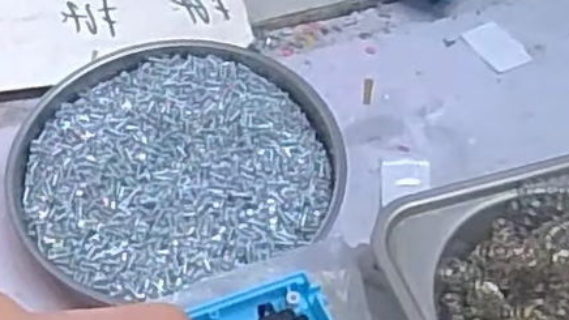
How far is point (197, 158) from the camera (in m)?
0.335
